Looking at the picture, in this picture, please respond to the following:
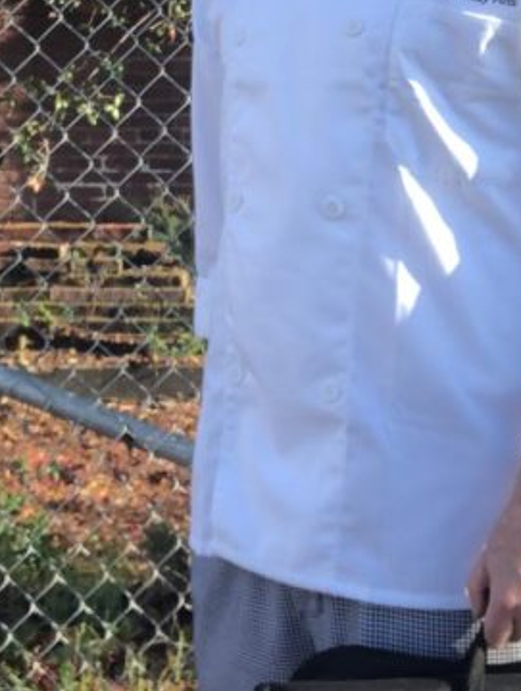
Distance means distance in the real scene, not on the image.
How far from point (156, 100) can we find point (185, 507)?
336 centimetres

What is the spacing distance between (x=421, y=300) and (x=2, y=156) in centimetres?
571

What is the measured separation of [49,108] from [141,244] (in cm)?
76

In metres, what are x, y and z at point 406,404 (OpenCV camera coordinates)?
(0.16, 0.06, 2.14)

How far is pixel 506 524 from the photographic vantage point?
6.65 ft

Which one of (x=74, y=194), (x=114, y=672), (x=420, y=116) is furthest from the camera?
(x=74, y=194)

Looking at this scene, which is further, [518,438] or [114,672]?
[114,672]

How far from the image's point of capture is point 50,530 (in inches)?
182

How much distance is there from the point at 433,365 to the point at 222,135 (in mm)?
464

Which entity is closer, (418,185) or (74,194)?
(418,185)

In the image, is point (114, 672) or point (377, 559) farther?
point (114, 672)

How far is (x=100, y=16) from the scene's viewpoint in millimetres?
8181

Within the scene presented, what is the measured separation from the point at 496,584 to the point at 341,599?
0.23 metres

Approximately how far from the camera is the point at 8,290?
286 inches

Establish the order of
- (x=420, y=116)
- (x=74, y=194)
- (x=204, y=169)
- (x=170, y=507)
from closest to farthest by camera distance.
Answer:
(x=420, y=116) < (x=204, y=169) < (x=170, y=507) < (x=74, y=194)

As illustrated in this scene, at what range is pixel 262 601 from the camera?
7.51ft

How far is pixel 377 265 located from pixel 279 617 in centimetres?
44

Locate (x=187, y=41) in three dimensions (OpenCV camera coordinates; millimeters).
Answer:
(-261, -1081, 6815)

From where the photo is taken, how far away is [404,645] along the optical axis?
2176 millimetres

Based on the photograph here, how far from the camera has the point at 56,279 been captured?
6.96 metres

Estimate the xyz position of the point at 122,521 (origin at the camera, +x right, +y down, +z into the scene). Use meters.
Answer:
(-0.36, 0.46, 5.19)

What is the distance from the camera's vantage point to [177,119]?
7728 millimetres

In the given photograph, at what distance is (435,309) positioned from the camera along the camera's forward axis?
6.97 feet
